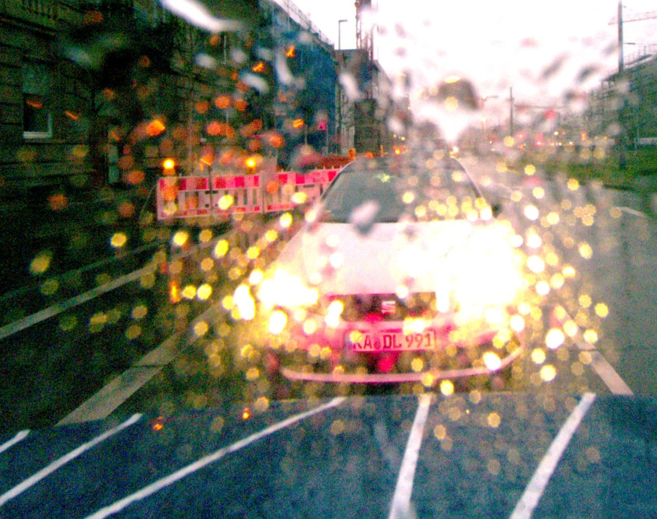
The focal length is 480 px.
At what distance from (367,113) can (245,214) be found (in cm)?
2539

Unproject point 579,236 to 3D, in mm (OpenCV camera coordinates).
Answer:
(4324, -326, 7685)

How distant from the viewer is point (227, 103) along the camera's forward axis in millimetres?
23118

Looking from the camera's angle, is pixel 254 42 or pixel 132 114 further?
pixel 254 42

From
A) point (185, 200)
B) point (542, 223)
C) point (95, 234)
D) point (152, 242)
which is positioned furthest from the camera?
point (185, 200)

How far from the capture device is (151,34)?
1460cm

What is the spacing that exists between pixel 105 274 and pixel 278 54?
18863 mm

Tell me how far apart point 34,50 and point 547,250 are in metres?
12.5

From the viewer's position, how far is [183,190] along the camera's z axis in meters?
11.1

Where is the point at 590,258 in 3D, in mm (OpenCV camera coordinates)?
(3747, 32, 6422)

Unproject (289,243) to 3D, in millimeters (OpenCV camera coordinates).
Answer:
(-768, -440, 11752)

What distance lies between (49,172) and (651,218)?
14.0m

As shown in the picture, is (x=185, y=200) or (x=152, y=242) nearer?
(x=152, y=242)

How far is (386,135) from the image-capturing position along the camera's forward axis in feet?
115

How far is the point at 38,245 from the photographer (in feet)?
31.5

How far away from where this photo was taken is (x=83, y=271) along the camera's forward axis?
26.5ft

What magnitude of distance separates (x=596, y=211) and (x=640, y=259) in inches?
176

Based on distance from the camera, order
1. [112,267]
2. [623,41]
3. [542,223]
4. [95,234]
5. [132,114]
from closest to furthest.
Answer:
[112,267], [542,223], [95,234], [132,114], [623,41]

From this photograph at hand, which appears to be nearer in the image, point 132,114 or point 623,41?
point 132,114

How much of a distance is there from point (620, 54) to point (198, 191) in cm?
2408

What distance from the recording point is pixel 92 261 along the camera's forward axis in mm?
8653

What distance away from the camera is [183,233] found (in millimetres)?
10903

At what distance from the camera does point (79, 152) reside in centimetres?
1411
